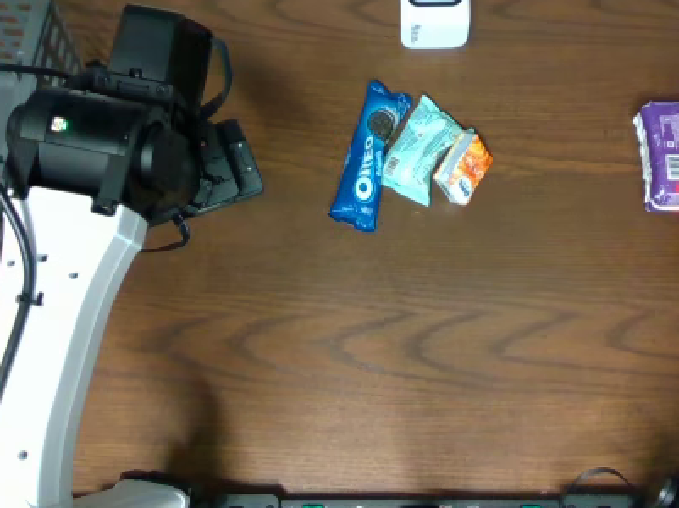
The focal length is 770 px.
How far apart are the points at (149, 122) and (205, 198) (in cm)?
16.5
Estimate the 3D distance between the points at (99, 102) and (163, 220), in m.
0.179
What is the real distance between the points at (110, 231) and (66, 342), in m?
0.062
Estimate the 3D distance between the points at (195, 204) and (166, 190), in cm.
12.3
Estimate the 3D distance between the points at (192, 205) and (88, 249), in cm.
17.6
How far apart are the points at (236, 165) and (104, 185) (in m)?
0.194
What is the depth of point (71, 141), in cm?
41.9
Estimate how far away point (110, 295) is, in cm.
43.8
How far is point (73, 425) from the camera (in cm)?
42.4
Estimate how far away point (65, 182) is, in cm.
41.3
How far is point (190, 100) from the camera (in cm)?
50.9
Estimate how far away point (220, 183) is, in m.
0.601
